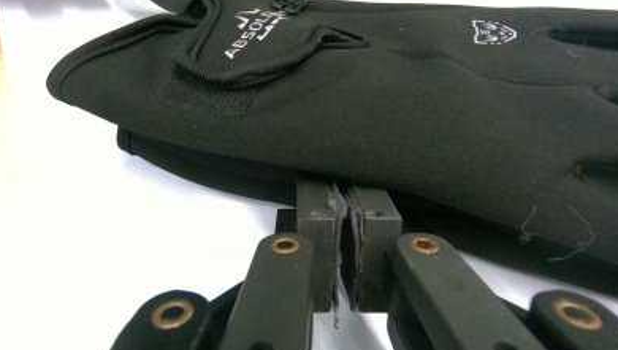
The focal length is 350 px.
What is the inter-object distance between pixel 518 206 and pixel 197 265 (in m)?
0.095

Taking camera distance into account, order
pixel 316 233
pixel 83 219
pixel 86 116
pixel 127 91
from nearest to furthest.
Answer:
1. pixel 316 233
2. pixel 127 91
3. pixel 83 219
4. pixel 86 116

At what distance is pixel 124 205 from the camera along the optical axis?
124mm

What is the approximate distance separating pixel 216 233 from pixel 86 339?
49mm

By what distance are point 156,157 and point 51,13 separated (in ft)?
0.407

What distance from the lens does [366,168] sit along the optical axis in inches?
3.34

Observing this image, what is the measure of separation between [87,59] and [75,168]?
0.048 meters

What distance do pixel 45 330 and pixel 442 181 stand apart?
12.4cm

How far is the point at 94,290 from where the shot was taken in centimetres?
11.0

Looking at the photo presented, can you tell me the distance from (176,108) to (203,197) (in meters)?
0.033

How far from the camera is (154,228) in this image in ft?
0.393

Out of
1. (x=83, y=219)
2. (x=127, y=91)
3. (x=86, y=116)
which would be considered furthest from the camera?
(x=86, y=116)

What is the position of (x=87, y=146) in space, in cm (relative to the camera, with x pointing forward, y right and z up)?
(13.7, -8.9, 1.2)

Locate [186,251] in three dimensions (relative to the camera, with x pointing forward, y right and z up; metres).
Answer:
(0.116, -0.042, -0.026)

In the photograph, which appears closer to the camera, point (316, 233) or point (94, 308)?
point (316, 233)

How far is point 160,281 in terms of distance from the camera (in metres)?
0.111

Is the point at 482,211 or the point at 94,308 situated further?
the point at 94,308

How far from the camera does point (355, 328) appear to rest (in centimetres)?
8.7

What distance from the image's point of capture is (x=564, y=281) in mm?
93

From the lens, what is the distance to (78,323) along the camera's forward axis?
10.5 cm

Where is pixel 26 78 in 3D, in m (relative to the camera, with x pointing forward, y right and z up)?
(0.155, -0.131, 0.045)

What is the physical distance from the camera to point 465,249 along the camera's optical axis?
0.313ft

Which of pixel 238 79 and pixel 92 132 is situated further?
pixel 92 132
